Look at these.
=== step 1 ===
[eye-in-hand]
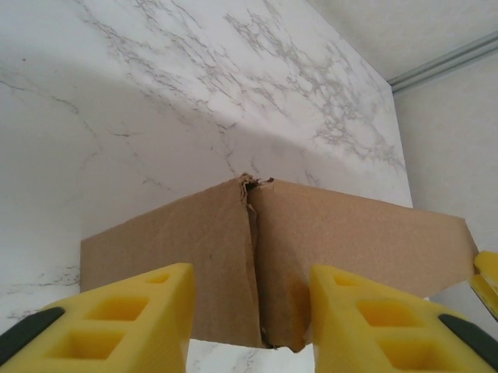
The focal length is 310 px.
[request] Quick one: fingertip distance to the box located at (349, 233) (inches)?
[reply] 2 inches
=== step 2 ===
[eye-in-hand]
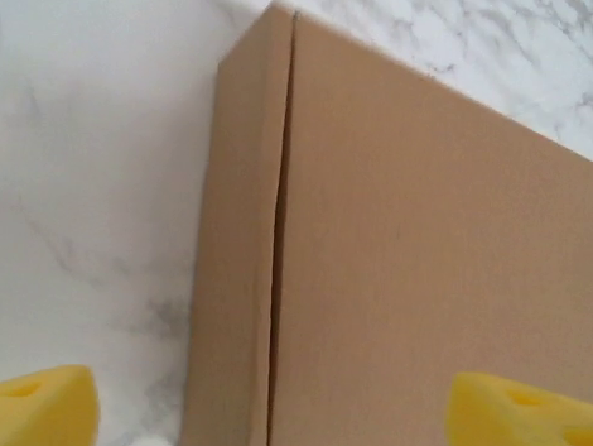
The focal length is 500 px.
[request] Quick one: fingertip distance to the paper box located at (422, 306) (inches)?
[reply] 4 inches
